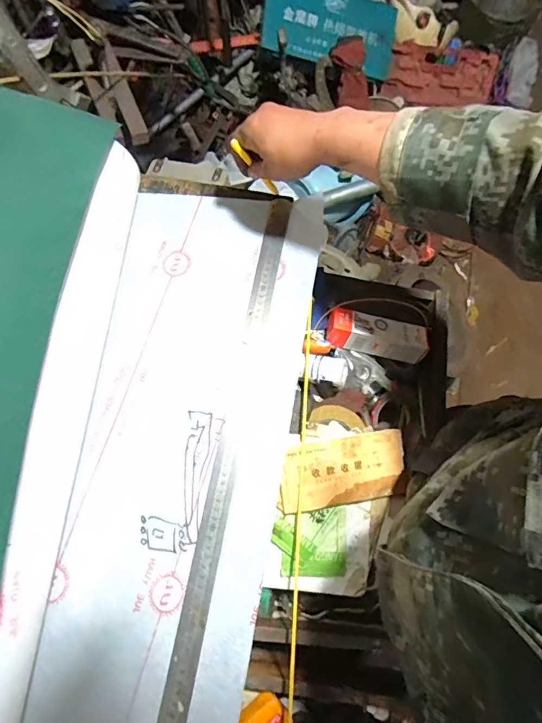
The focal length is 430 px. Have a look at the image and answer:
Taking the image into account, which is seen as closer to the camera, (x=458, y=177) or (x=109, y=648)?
(x=458, y=177)

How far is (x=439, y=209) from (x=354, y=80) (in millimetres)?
1292

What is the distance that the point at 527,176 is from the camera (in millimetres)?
336

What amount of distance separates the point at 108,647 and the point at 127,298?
0.404 meters

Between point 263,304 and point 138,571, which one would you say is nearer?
point 138,571

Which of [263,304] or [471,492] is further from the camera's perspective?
[263,304]

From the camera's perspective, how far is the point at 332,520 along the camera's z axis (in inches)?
22.82

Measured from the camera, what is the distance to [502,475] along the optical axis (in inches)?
10.40

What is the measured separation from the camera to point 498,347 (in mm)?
1416

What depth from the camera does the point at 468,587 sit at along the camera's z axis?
0.241 m

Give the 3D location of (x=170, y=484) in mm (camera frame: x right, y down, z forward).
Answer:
(-117, 143, 506)

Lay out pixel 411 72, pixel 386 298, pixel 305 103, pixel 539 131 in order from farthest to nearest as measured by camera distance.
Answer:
pixel 411 72, pixel 305 103, pixel 386 298, pixel 539 131

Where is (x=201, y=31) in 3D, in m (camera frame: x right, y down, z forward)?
(-0.258, -1.226, 1.617)

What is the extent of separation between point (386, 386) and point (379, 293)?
0.489ft

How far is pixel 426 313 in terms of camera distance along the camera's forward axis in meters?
0.676

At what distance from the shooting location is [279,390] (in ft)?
1.895

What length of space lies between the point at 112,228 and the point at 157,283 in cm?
8.9

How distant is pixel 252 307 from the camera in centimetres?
56.7

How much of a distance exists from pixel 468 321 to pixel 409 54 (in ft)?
3.210

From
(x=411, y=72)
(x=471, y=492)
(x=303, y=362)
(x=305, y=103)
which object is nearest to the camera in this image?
(x=471, y=492)

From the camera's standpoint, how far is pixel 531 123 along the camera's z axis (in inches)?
12.87

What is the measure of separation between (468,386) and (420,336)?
0.940 metres

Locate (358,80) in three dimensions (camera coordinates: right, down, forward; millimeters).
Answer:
(285, -918, 1421)
